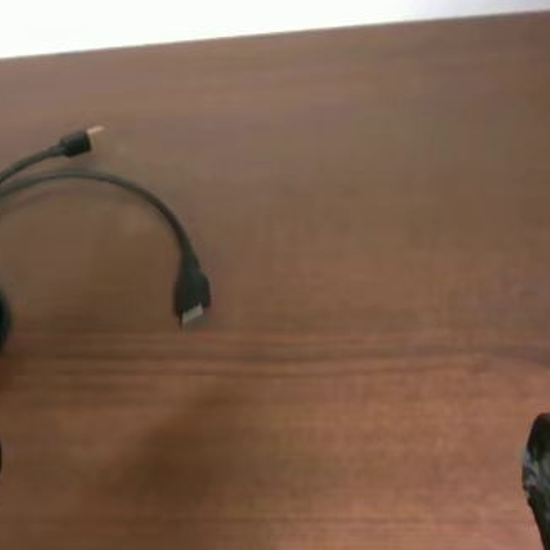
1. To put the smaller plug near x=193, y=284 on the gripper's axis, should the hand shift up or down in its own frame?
down
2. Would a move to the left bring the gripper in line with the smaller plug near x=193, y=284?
yes
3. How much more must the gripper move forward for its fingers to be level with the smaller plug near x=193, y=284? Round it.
22 cm
